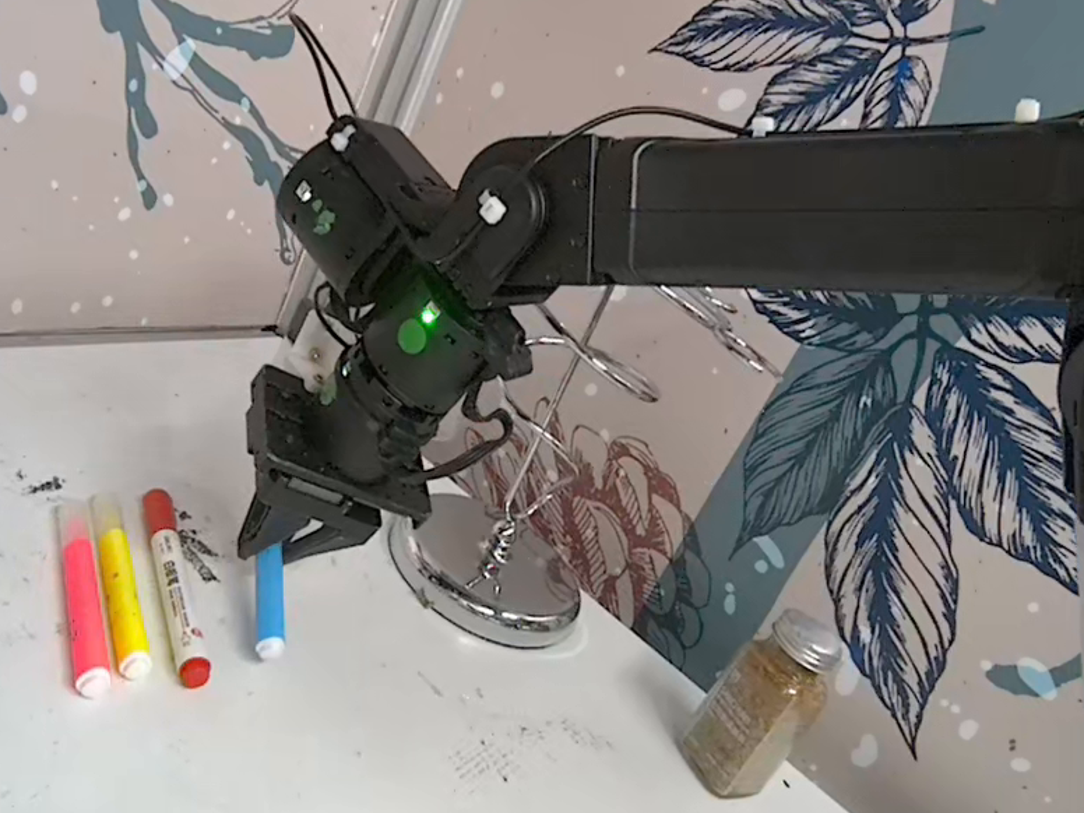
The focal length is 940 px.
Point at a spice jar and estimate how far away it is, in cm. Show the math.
Position in the image: (768, 696)
Edges: (702, 782), (825, 623)
Apparent size = sqrt((825 - 702)^2 + (782 - 623)^2) = 201 px
True size: about 12.4 cm
Distance from the camera = focal length * true size / apparent size = 940 * 12.4 / 201 = 58.0 cm
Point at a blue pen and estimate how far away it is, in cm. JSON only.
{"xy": [266, 569], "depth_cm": 52.3}
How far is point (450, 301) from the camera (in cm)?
43.0
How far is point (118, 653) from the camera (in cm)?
45.9
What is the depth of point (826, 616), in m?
0.72
